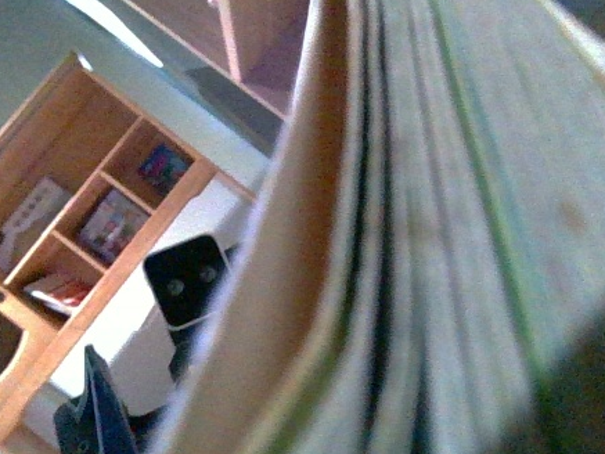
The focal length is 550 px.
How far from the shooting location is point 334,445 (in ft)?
0.225

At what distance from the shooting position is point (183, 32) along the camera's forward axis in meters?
0.732

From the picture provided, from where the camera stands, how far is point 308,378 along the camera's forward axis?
7.3cm

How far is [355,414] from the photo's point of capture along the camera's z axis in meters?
0.072

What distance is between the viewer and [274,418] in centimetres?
7.1

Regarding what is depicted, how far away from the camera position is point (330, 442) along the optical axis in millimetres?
69

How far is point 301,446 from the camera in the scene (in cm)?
6.8

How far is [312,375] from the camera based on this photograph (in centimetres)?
7.4

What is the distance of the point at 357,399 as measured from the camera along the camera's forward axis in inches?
2.85
